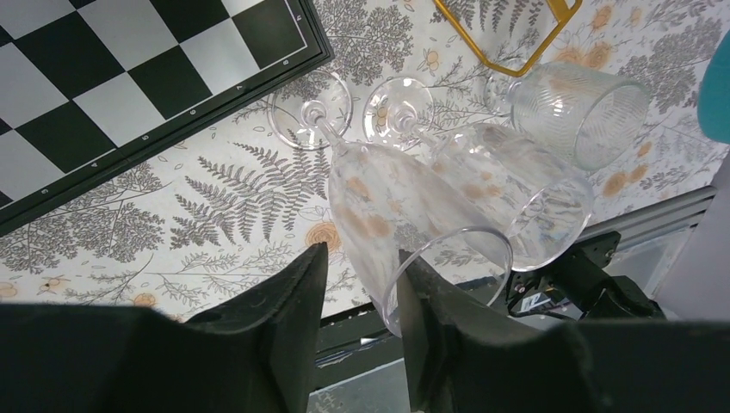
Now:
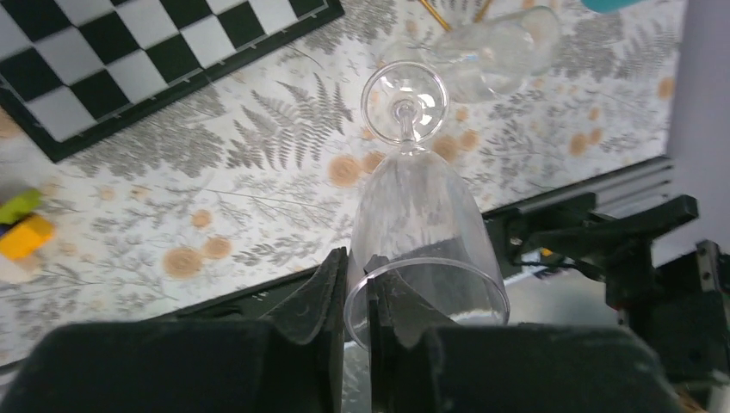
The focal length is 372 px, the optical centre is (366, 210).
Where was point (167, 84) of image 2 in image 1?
[64, 173]
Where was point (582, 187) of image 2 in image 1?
[605, 226]
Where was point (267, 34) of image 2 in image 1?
[213, 94]
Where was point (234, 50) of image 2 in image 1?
[163, 119]
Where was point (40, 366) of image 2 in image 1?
on the gripper
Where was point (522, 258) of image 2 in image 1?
[524, 302]
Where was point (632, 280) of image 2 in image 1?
moved
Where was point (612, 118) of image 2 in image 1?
[664, 152]
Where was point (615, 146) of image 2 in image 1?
[657, 182]
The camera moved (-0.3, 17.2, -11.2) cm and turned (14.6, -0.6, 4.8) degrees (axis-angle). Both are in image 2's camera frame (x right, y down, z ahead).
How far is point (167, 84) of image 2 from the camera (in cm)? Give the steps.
Match in image 1: (64, 173)
Lens distortion: small
With the camera's turn undone = (64, 173) rotated by (-14.6, 0.6, -4.8) degrees = (68, 294)
Shift in y = 294 − 84 = 210 px
Pixels from centre = 294 − 210 = 84 px
Depth = (focal length × move down − pixels from centre × move ahead) ÷ shift = (372 × 17.2 − 84 × (-11.2)) ÷ 210 = (6398.4 − (-940.8)) ÷ 210 = 7339.2 ÷ 210 = 34.9 cm
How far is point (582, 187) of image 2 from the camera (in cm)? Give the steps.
Match in image 1: (605, 226)
Lens distortion: small
With the camera's turn undone = (605, 226) rotated by (-14.6, 0.6, -4.8) degrees = (624, 303)
Shift in y = 303 − 187 = 116 px
Pixels from centre = 303 − 210 = 93 px
Depth = (focal length × move down − pixels from centre × move ahead) ÷ shift = (372 × 17.2 − 93 × (-11.2)) ÷ 116 = (6398.4 − (-1041.6)) ÷ 116 = 7440 ÷ 116 = 64.1 cm
